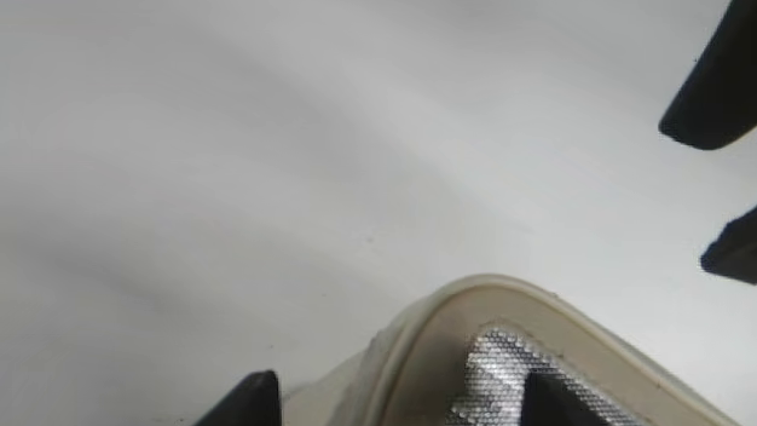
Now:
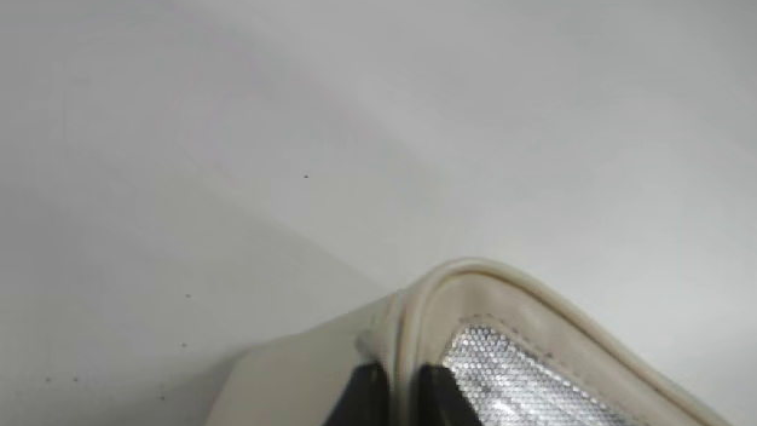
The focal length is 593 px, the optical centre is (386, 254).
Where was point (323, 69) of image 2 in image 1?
[375, 150]
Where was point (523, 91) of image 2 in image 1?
[557, 157]
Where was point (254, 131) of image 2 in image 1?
[317, 206]
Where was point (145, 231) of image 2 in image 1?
[228, 296]
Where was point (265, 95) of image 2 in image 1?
[326, 175]
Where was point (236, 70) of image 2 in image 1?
[301, 156]
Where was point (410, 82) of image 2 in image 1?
[452, 156]
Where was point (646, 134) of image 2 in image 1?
[680, 191]
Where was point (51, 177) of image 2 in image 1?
[153, 253]
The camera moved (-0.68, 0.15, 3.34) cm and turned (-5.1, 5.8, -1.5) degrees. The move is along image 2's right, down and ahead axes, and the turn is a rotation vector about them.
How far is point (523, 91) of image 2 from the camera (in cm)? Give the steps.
Match in image 1: (557, 157)
Lens distortion: small
With the camera's turn undone = (557, 157) rotated by (5.1, -5.8, 1.5) degrees = (499, 109)
Parallax in x = 499 - 523 = -24 px
Pixels from centre = 499 - 386 = 113 px
Depth = (focal length * move right - pixels from centre * move ahead) / parallax = (593 * (-0.68) - 113 * 3.34) / (-24) = (-403.24 - 377.42) / (-24) = -780.66 / (-24) = 32.5 cm
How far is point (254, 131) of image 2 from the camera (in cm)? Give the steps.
Match in image 1: (317, 206)
Lens distortion: small
With the camera's turn undone = (317, 206) rotated by (5.1, -5.8, 1.5) degrees = (256, 148)
Parallax in y = 148 - 131 = 17 px
Pixels from centre = 148 - 254 = -106 px
Depth = (focal length * move down - pixels from centre * move ahead) / parallax = (593 * 0.15 - (-106) * 3.34) / 17 = (88.95 - (-354.04)) / 17 = 442.99 / 17 = 26.1 cm
